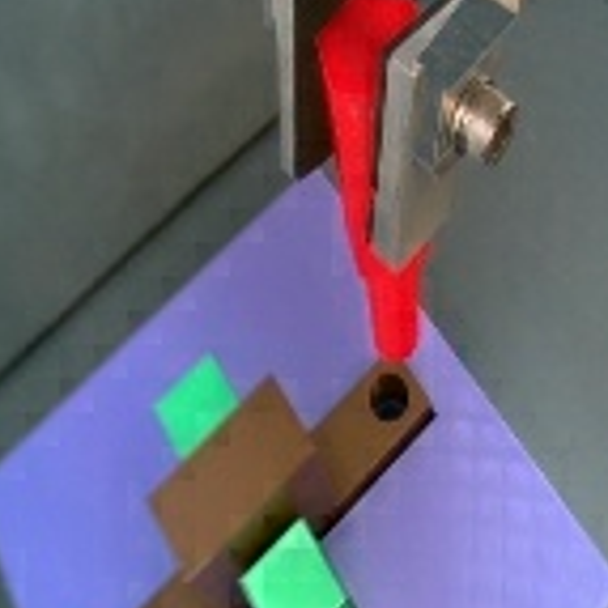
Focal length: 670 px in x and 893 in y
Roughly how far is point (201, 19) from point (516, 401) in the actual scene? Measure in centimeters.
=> roughly 26.8 centimeters
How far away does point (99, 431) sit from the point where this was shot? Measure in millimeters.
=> roughly 351 millimeters
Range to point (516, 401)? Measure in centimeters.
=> roughly 37.9 centimeters
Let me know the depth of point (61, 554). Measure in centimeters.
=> roughly 33.1 centimeters
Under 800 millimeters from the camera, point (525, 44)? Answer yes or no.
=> yes
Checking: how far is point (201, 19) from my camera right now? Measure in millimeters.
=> roughly 436 millimeters
